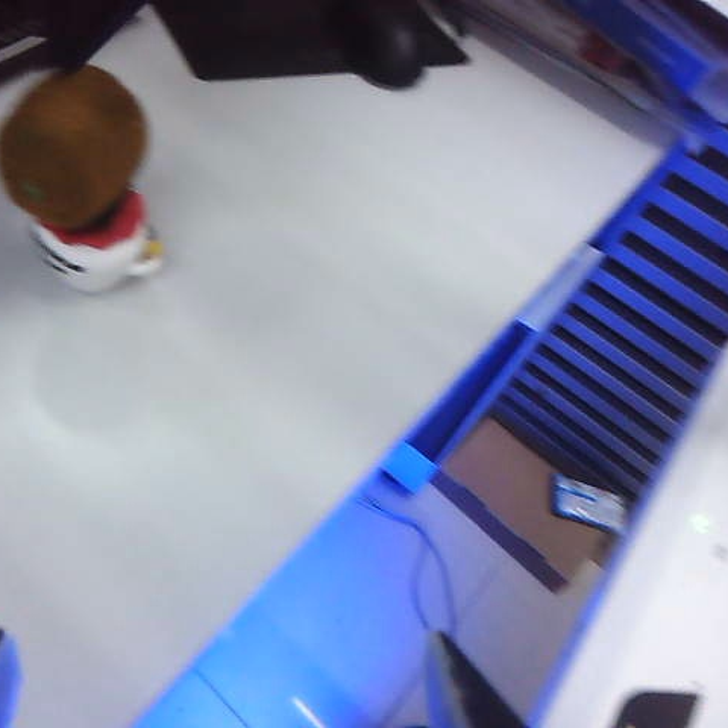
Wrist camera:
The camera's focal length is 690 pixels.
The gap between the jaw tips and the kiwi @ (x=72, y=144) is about 22.7 cm.
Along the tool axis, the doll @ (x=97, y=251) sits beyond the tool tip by 24.2 cm.
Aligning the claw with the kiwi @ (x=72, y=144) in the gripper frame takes 7.6 cm to the left and 2.4 cm up.
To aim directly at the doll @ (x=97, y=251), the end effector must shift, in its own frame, down.
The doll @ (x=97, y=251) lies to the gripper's left.
